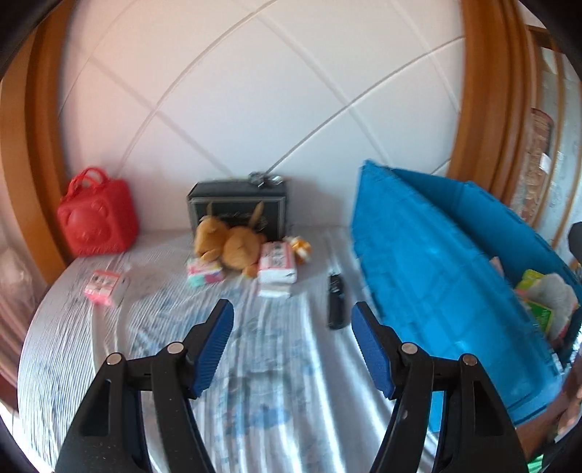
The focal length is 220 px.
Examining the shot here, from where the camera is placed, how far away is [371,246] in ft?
1.406

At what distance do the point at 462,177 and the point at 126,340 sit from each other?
114.6cm

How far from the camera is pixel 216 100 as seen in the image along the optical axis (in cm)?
50.1

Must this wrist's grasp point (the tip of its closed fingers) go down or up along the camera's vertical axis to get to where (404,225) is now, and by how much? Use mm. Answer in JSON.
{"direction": "up", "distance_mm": 66}

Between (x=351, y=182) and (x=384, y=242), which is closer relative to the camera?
(x=384, y=242)

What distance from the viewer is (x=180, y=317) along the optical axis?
1.409 ft

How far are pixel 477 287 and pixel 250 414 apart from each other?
372 millimetres

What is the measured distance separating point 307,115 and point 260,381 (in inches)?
26.27

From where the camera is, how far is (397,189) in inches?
13.38

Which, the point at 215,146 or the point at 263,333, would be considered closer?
the point at 263,333

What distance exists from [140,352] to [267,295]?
0.320m

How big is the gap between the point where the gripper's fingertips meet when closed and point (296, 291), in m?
0.397

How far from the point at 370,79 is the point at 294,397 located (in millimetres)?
827

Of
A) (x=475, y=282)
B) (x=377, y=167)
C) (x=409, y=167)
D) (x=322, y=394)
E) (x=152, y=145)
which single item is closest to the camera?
(x=475, y=282)

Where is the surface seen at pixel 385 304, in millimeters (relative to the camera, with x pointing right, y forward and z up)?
(175, 377, -108)

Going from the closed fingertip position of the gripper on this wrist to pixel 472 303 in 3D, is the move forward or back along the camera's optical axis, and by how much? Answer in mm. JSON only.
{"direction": "forward", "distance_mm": 49}

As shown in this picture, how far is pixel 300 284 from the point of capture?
21.26 inches

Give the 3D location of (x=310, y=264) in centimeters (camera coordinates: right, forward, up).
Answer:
(5.2, 60.2, -5.0)

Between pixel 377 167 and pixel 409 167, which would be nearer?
pixel 377 167

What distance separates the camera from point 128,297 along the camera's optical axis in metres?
0.445

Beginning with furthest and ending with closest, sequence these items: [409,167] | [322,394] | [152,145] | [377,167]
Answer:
[409,167] > [152,145] > [377,167] > [322,394]

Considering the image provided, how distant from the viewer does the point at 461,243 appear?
212 mm

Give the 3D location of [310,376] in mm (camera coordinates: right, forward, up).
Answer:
(35, 355, -237)

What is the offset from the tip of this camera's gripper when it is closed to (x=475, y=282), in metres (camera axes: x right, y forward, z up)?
(0.203, 0.050, -0.005)

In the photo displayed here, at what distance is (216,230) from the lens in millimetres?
515

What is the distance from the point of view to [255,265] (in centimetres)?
54.0

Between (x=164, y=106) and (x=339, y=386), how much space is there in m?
0.802
